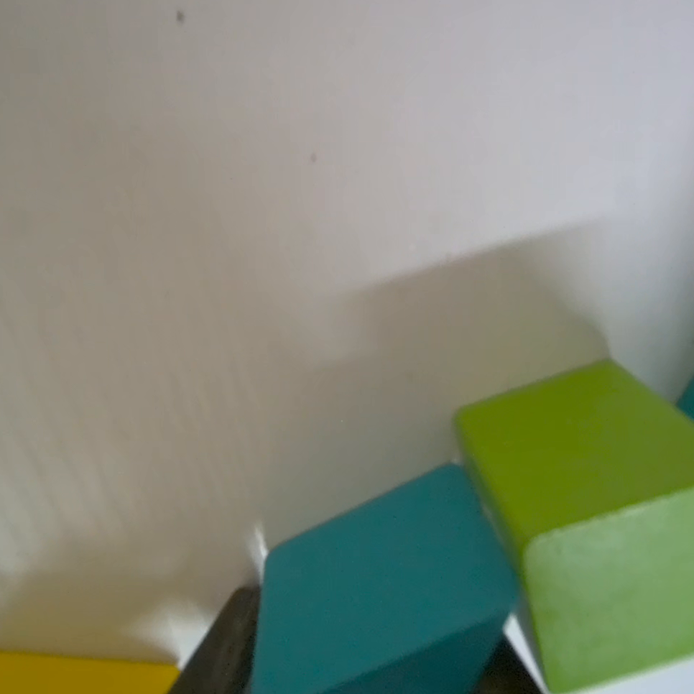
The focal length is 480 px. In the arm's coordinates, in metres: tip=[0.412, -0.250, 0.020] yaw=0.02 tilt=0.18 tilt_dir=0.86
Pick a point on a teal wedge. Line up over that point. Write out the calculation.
Teal wedge: at (378, 584)
Where the gripper would land: (359, 614)
Error right in the image ≈ 0.001 m
Error up in the image ≈ 0.022 m
Image right, in the arm's axes = (cos(yaw), sin(yaw)) = (cos(0.02), sin(0.02)) = (1.000, 0.020)
Image up, in the arm's axes = (-sin(yaw), cos(yaw)) = (-0.020, 1.000)
Move = error right * image right + error up * image up = 0.001 * (1.000, 0.020) + 0.022 * (-0.020, 1.000) = (0.001, 0.022) m
Target = tip + move = (0.412, -0.250) + (0.001, 0.022) = (0.413, -0.228) m
Length of the move = sqrt(0.001^2 + 0.022^2) = 0.022 m
Lined up to begin with (within 0.02 m)? 0.022 >= 0.02, so no
